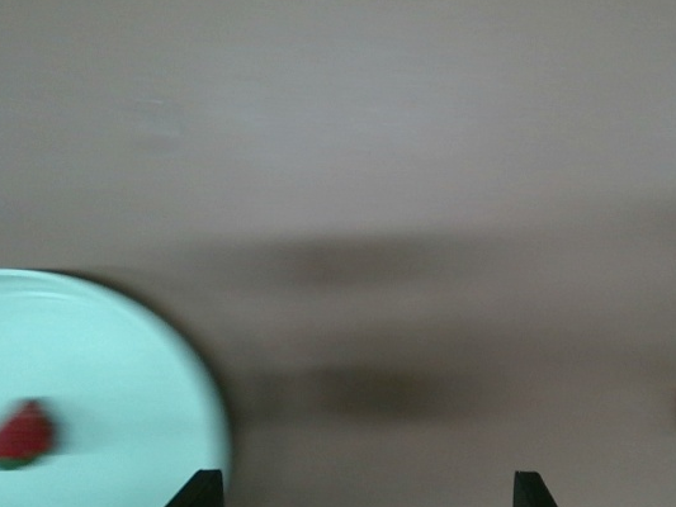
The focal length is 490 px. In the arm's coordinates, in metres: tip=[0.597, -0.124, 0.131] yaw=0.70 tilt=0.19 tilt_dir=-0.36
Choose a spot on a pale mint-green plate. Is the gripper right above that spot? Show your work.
Pale mint-green plate: at (132, 404)
Going straight down, the gripper lands at: (361, 342)
Error right in the picture ≈ -0.134 m
Error up in the picture ≈ -0.028 m
Picture right, in the arm's axes = (cos(yaw), sin(yaw)) = (cos(0.70), sin(0.70)) = (0.765, 0.644)
Picture up, in the arm's axes = (-sin(yaw), cos(yaw)) = (-0.644, 0.765)
Move = error right * picture right + error up * picture up = -0.134 * (0.765, 0.644) + (-0.028) * (-0.644, 0.765) = (-0.084, -0.108) m
New position = tip + move = (0.597, -0.124) + (-0.084, -0.108) = (0.513, -0.232) m
Length of the move = sqrt((-0.084)^2 + (-0.108)^2) = 0.137 m
Lined up (within 0.02 m)? 0.137 >= 0.02, so no
